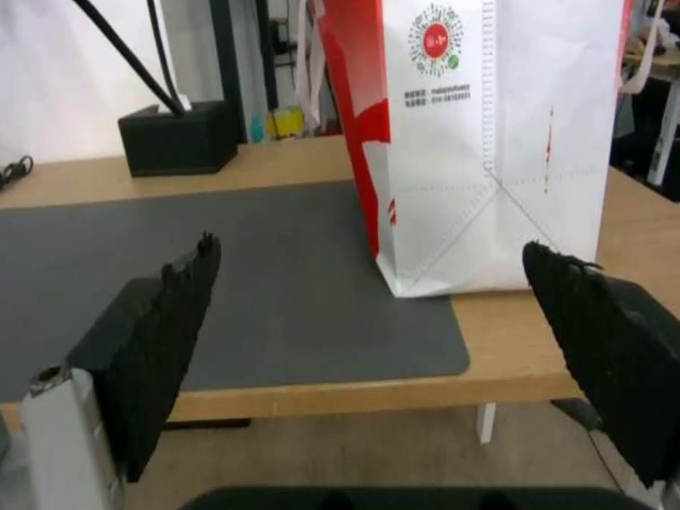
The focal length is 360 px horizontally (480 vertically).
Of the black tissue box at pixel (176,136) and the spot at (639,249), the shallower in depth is the spot at (639,249).
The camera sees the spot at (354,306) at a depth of 41.6 cm.
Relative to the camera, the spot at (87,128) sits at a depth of 92.9 cm.
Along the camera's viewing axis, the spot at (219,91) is 111.4 cm out.
